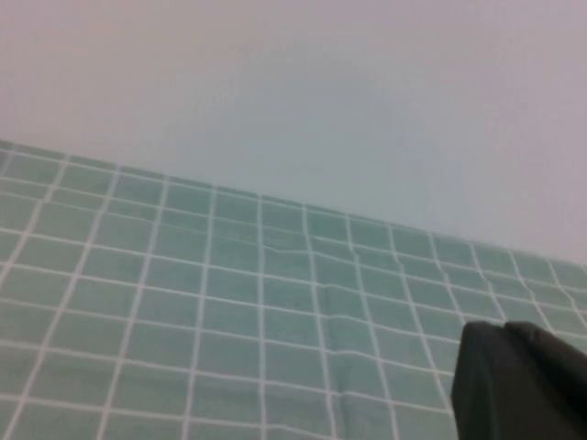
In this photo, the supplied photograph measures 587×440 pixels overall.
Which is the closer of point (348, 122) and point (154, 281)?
point (154, 281)

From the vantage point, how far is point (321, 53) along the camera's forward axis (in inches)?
23.33

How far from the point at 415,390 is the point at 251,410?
14.8 centimetres

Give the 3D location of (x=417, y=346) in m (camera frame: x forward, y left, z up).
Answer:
(0.518, -0.121, -0.110)

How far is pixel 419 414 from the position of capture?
44.6 centimetres

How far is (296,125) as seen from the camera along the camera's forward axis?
63.4 cm

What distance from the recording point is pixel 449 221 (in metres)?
0.71

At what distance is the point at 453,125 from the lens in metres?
0.64

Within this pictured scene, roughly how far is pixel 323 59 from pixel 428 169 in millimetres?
186

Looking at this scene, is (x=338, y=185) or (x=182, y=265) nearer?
(x=182, y=265)

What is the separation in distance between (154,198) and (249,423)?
0.998ft

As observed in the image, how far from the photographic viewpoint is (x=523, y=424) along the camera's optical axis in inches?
2.92

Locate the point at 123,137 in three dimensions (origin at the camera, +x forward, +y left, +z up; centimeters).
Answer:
(63.5, 18.7, 10.3)

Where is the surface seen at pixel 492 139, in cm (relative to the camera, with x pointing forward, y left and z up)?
(65.2, -23.8, 10.2)

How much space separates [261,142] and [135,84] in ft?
0.50

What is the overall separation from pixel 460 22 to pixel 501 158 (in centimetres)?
17.1

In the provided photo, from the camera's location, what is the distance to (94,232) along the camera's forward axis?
0.53m

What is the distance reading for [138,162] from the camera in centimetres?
65.2

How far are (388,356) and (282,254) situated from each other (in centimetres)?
15.7

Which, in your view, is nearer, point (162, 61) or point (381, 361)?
point (381, 361)

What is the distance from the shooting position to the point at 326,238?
639mm
